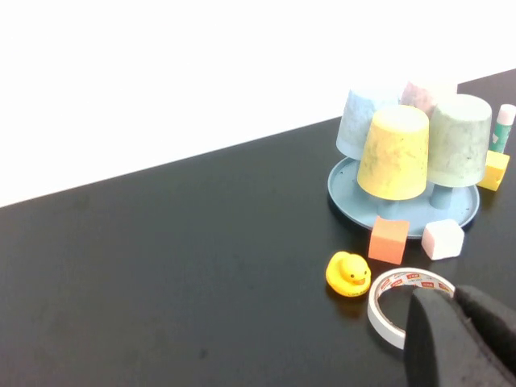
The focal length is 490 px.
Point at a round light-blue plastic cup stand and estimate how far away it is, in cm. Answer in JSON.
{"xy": [353, 201], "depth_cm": 63.4}
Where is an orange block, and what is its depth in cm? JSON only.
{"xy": [389, 234], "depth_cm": 55.3}
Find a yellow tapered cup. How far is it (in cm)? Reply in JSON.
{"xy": [393, 168], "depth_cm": 55.7}
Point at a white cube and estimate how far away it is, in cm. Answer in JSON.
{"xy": [443, 235], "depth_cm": 55.5}
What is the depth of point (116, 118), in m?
0.628
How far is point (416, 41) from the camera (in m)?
0.839
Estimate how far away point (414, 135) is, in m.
0.538
